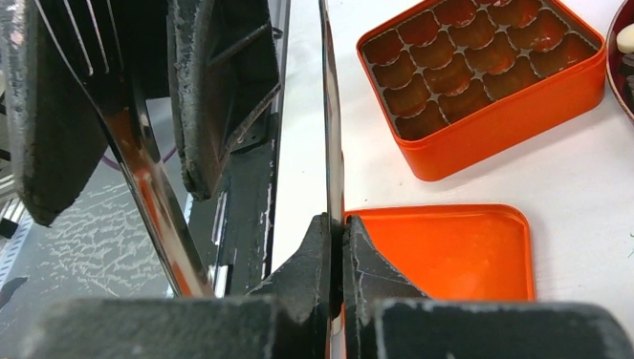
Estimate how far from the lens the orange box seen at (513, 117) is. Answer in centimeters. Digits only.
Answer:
33.3
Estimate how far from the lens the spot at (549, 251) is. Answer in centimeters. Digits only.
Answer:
29.9
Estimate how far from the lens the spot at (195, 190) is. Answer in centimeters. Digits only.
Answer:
10.0
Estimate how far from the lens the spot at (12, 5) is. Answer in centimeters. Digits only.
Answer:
10.7
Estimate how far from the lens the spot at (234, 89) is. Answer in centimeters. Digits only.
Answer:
14.5
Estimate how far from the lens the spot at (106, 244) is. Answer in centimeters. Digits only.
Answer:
57.1
